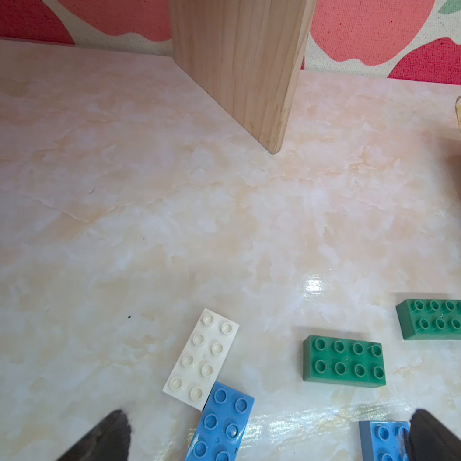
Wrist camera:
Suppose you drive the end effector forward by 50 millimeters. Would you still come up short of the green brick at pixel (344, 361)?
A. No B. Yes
B.
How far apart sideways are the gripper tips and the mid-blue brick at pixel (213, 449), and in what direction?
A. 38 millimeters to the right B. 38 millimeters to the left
B.
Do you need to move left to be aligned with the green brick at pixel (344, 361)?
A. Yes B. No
B.
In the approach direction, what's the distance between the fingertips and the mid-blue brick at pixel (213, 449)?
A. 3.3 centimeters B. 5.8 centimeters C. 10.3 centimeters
B.
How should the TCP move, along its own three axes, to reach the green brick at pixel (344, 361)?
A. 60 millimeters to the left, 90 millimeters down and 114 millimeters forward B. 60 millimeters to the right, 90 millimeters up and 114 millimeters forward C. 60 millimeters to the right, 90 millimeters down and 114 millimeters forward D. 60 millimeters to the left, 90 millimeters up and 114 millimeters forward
C.
